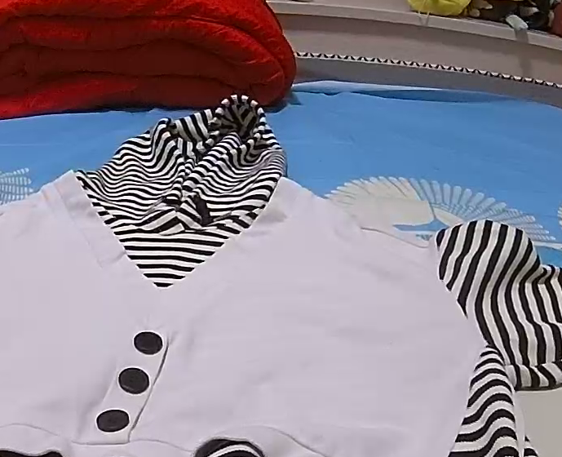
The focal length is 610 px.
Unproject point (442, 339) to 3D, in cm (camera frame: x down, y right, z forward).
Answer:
(8.2, 12.6, 45.6)

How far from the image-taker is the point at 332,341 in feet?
1.470

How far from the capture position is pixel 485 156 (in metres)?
0.917

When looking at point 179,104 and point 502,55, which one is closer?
point 179,104

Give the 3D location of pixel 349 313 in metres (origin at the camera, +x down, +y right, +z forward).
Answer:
(0.067, 0.055, 0.482)

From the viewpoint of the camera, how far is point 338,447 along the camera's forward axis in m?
0.347

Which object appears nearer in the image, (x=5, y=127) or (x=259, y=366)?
(x=259, y=366)

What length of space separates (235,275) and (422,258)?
6.93 inches

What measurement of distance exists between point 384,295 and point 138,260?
0.733 feet

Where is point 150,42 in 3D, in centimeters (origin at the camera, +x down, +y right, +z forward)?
(-31.7, -20.8, 97.3)

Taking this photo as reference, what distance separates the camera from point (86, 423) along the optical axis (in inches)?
14.08

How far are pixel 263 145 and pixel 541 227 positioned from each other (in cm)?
37.7

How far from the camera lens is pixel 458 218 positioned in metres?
0.686

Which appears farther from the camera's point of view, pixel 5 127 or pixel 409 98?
pixel 409 98

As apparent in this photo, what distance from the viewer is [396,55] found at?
1517 millimetres

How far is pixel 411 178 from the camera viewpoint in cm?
79.7

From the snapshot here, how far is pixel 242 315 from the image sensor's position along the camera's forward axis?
1.565 ft

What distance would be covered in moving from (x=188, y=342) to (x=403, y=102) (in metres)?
0.864

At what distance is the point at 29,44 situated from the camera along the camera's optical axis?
0.952 metres

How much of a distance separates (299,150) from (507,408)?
0.579m

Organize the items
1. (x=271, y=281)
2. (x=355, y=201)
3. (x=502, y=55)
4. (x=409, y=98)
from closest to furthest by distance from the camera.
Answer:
(x=271, y=281)
(x=355, y=201)
(x=409, y=98)
(x=502, y=55)

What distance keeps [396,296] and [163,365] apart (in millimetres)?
205

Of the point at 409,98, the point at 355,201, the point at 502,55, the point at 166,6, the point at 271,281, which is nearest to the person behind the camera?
the point at 271,281
